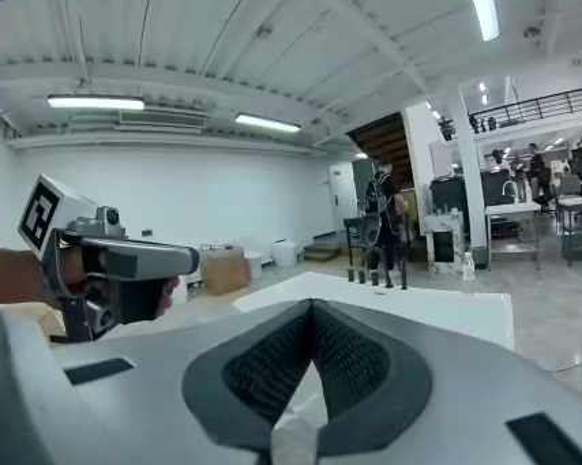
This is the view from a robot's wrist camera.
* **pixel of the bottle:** (469, 265)
